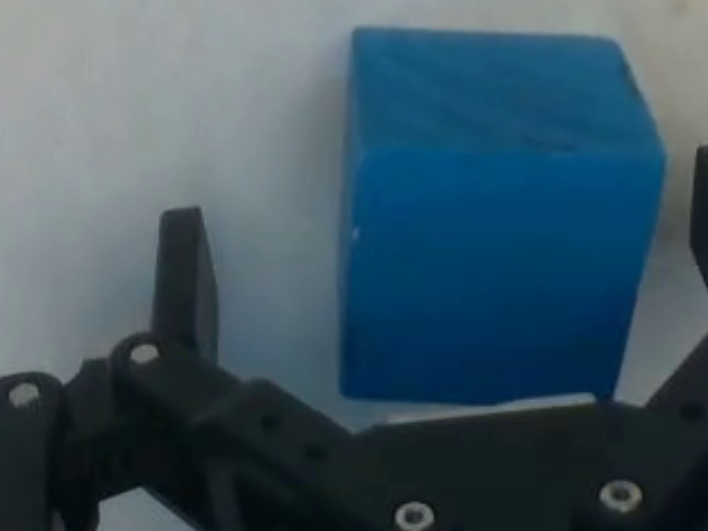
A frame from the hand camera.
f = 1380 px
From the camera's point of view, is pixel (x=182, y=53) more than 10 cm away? Yes.
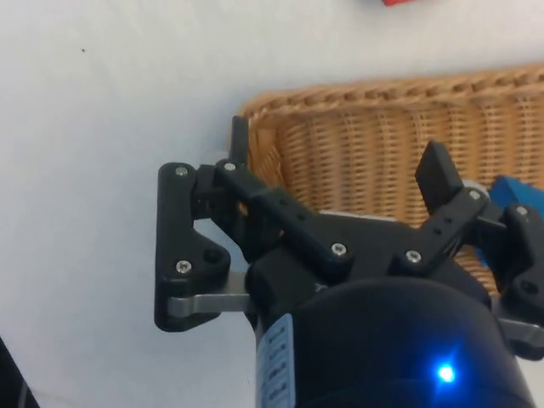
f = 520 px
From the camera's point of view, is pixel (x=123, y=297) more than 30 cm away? Yes.
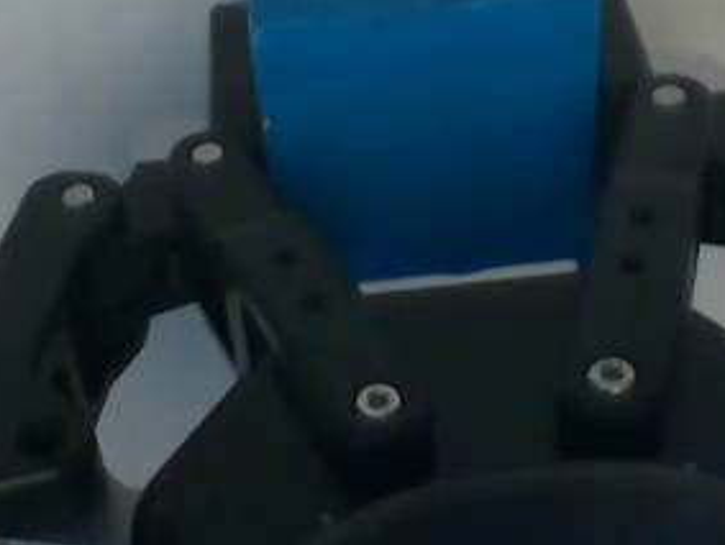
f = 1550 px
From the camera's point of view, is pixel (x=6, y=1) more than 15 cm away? Yes.
